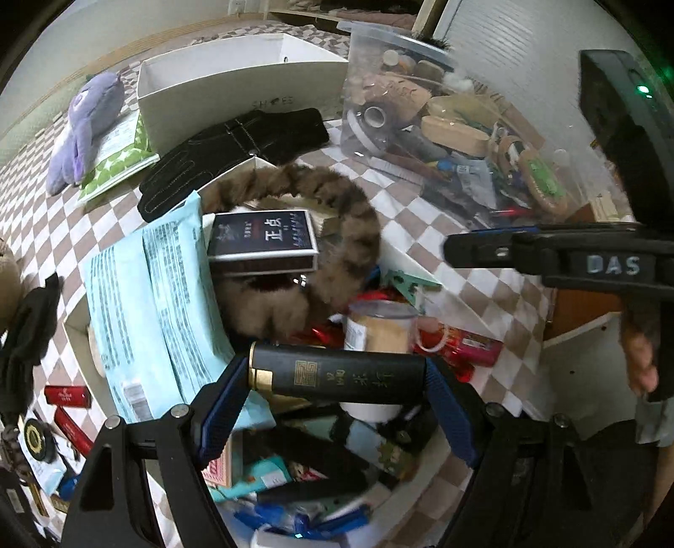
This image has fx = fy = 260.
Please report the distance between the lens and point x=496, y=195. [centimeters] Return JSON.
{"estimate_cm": 26.1}
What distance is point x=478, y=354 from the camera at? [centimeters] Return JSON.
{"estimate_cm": 19.1}
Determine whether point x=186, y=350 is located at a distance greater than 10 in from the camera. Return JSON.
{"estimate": false}
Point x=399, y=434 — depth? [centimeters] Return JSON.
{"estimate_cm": 16.9}
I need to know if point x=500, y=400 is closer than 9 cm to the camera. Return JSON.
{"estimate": false}
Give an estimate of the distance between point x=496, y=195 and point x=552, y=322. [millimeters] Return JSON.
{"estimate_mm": 184}
